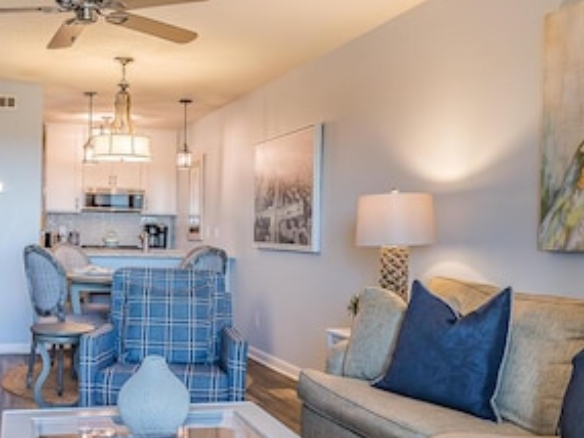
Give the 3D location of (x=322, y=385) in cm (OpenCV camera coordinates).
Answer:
(12, 73, 294)

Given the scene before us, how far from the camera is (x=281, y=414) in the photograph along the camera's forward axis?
4061 millimetres

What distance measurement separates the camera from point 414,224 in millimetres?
3368

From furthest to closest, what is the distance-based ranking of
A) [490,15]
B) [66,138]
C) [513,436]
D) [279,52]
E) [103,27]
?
[66,138] → [279,52] → [103,27] → [490,15] → [513,436]

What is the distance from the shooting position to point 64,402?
160 inches

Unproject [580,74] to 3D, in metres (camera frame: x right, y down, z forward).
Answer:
(1.10, -0.56, 2.87)

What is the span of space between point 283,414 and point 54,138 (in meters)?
5.00

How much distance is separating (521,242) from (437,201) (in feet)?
2.00

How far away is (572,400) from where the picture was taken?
7.15ft

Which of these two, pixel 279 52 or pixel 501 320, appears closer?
pixel 501 320

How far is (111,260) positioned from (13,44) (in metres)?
2.23

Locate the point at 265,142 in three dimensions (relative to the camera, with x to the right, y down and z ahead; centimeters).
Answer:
(-25, -65, 572)

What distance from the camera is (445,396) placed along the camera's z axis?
8.73 ft

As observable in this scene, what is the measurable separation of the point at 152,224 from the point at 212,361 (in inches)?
202

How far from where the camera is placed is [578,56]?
9.44ft

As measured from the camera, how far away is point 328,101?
4.79 m

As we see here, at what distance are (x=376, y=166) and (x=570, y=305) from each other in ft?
5.86

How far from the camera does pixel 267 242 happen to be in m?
5.63

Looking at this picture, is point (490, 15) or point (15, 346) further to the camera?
point (15, 346)

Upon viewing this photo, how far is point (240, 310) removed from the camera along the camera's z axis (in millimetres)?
6418

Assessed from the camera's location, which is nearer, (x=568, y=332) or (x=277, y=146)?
(x=568, y=332)

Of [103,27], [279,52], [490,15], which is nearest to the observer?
[490,15]

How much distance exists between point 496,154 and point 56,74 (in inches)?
141
